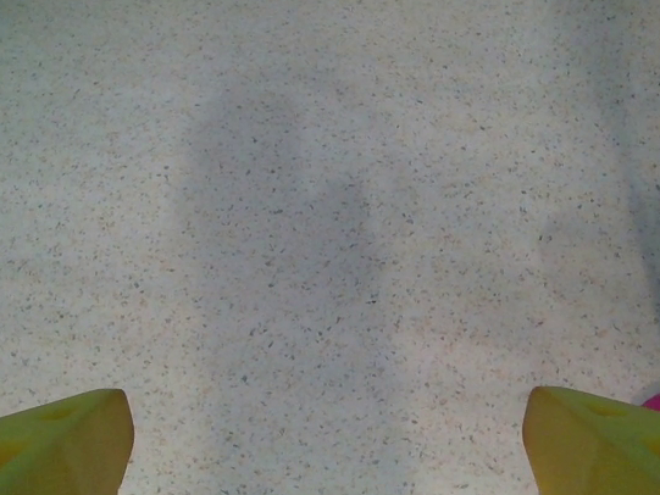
which one closer to camera, point (613, 43) or point (477, 494)?
Answer:
point (477, 494)
What is the true 3D distance from point (466, 355) to point (506, 257), in inches?
Answer:
approximately 3 inches
what depth is point (347, 71) at
Report lengths in inches.
Answer:
approximately 17 inches
Camera-to-point (332, 467) range, in inches?
Answer:
approximately 12 inches
What is the depth value of point (466, 355), in inches?
Answer:
approximately 12 inches
Could you tell me how far apart point (332, 467) and point (622, 440) really are, in inches?
Answer:
approximately 10 inches
depth from camera for point (506, 257)
Report lengths in inches.
Answer:
approximately 14 inches
